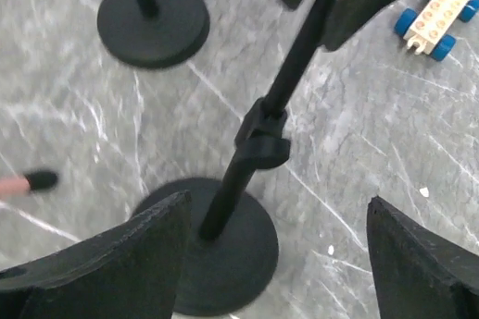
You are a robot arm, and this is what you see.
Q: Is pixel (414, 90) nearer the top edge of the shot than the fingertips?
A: yes
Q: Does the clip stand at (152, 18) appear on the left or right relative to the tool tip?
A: left
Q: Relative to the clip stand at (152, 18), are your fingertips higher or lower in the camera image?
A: lower
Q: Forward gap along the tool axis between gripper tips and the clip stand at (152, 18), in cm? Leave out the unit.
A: 27.1
